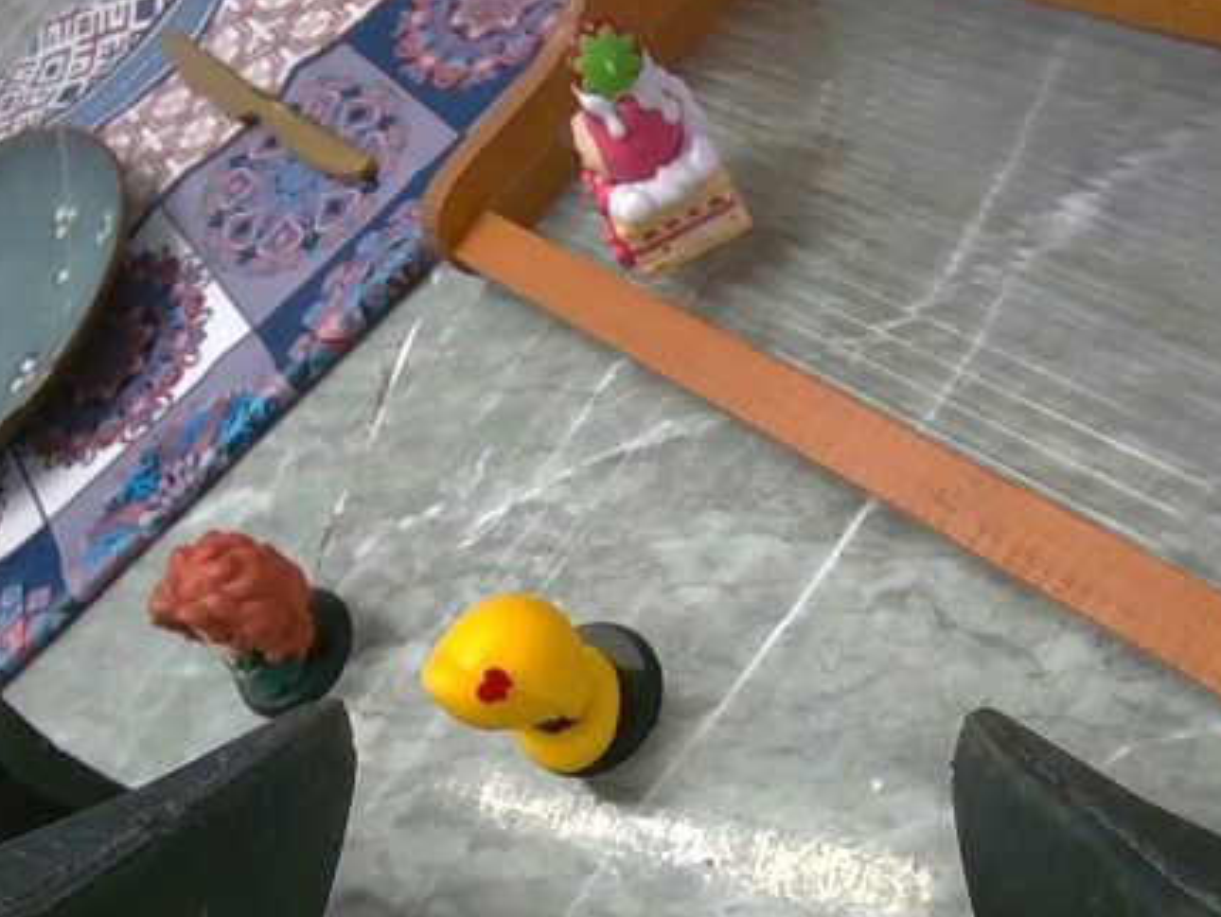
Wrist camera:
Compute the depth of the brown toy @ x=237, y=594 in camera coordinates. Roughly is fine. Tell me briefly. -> The distance from the camera to the brown toy @ x=237, y=594 is 13 inches.
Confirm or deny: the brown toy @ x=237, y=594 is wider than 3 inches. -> no
